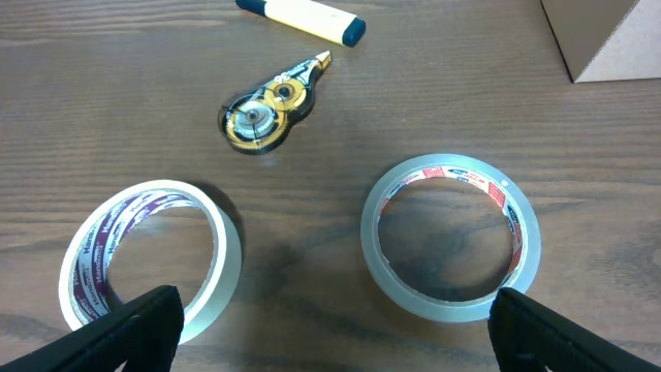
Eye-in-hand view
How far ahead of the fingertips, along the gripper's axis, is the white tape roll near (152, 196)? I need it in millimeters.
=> 105
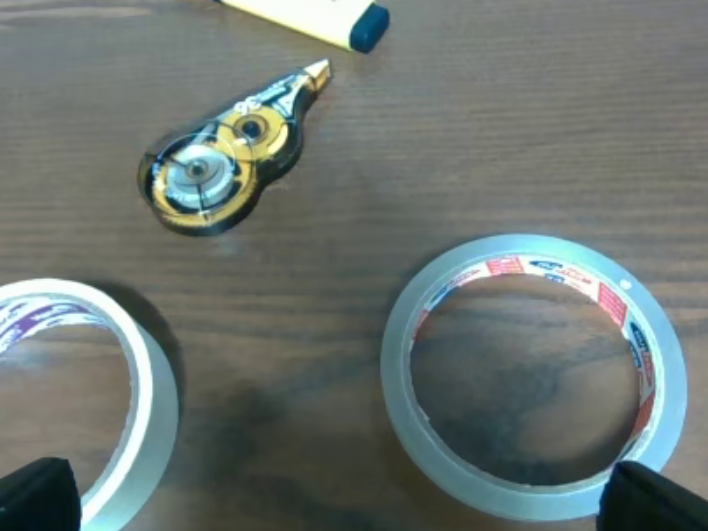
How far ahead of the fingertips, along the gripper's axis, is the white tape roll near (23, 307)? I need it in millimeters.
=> 105
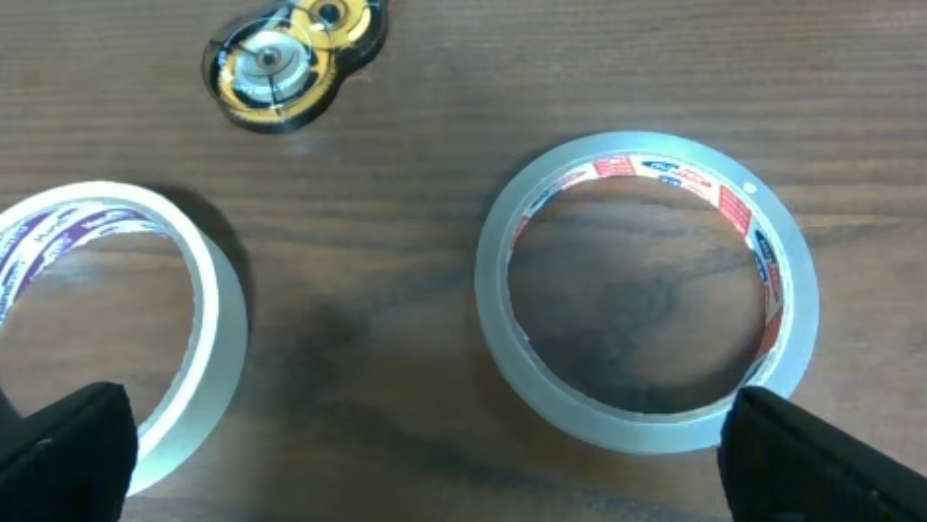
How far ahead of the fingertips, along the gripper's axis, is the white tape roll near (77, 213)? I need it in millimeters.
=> 105
